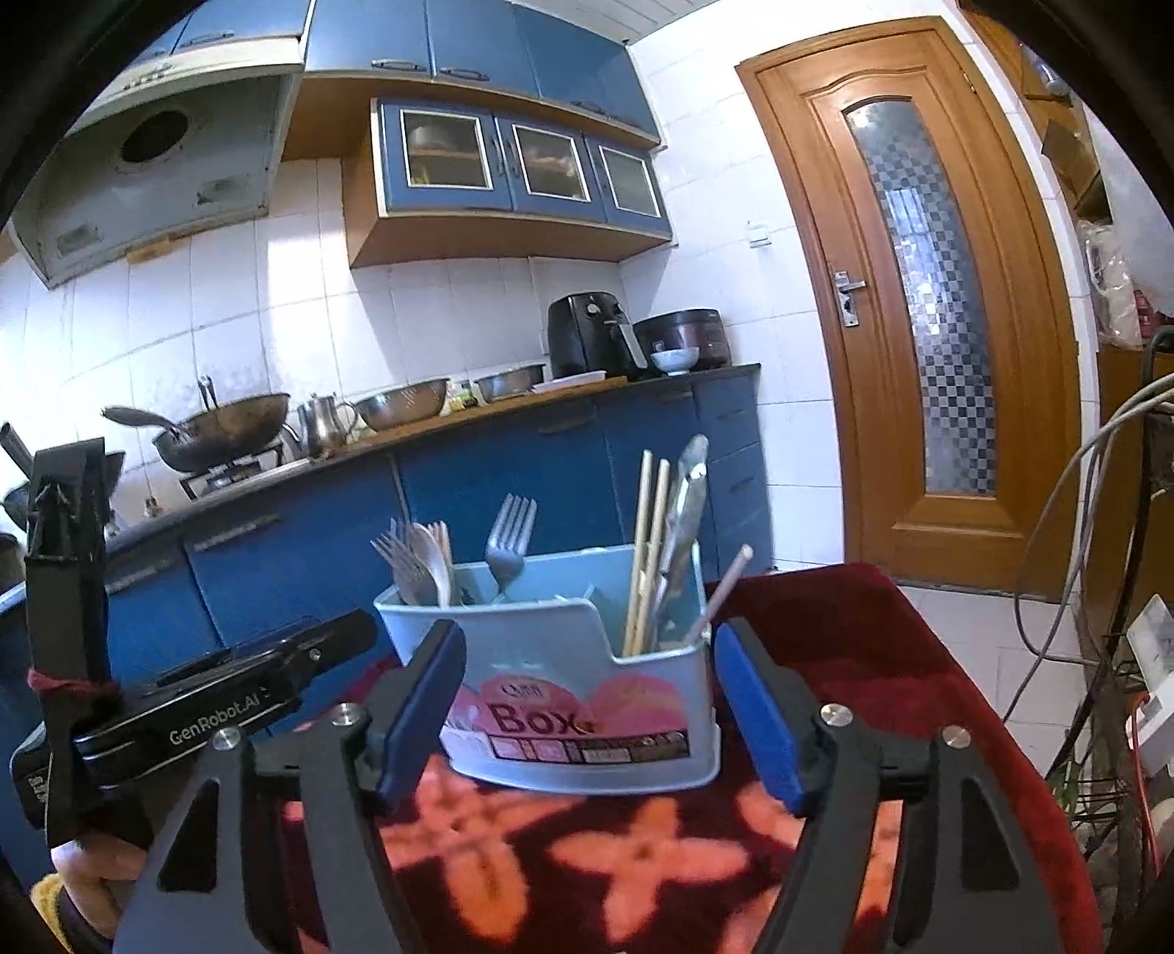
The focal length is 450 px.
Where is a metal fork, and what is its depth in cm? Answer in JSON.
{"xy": [507, 544], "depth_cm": 28.1}
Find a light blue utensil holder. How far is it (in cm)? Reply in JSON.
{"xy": [548, 710], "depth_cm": 23.0}
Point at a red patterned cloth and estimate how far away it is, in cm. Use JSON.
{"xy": [495, 869], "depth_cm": 18.8}
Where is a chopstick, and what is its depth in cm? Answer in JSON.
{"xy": [629, 627], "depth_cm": 25.6}
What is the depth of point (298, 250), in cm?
90.6
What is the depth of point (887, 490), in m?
1.252
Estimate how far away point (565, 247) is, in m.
1.392
